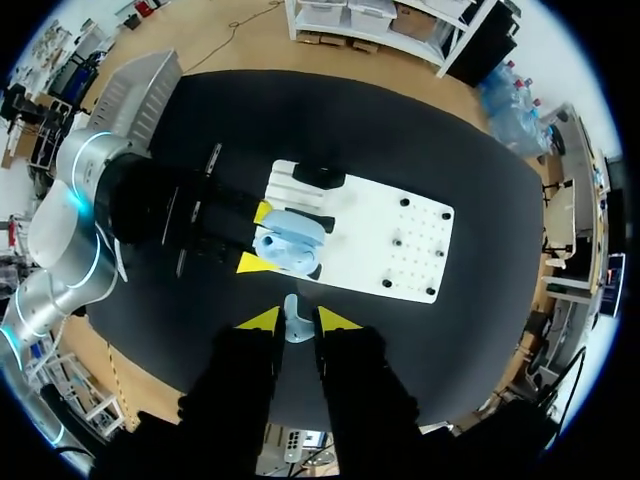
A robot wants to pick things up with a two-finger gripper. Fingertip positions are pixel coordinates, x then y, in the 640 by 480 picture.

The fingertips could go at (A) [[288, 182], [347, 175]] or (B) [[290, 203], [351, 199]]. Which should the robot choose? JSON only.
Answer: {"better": "A", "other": "slips"}

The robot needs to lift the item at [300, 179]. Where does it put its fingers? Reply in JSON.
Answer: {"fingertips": [[313, 195], [321, 164]]}

